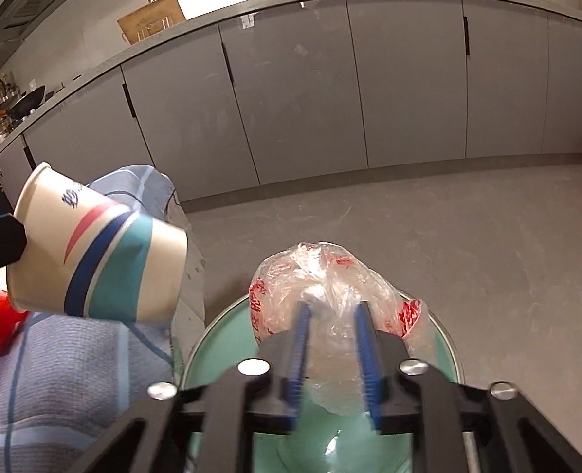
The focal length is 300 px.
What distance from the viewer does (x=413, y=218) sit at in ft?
3.06

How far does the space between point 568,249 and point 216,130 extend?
1.28 metres

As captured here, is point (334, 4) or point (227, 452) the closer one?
point (227, 452)

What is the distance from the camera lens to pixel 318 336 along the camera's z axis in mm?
113

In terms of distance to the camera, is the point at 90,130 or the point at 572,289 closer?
the point at 572,289

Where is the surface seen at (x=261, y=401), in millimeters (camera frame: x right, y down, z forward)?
(-8, 40, 66)

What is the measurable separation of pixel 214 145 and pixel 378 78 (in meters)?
0.64

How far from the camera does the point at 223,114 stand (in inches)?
39.61

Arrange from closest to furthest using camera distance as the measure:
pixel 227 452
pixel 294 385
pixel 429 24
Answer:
pixel 227 452 < pixel 294 385 < pixel 429 24

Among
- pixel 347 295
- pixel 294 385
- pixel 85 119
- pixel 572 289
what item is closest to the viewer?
pixel 294 385

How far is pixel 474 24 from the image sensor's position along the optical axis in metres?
0.69

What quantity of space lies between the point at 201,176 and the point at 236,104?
13.21 inches

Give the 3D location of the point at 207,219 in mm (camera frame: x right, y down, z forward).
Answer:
(-353, -72, 1234)

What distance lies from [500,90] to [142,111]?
136.7 centimetres

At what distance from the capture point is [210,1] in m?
1.14

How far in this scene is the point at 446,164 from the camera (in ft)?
3.44

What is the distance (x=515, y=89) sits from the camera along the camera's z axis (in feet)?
2.63

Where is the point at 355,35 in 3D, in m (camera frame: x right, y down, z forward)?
(0.187, -0.652, 0.797)

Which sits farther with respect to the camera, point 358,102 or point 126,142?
point 126,142

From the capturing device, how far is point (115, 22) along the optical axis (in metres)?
1.18

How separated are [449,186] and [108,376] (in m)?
1.16

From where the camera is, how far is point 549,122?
843mm

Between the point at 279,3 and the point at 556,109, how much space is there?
3.830 ft
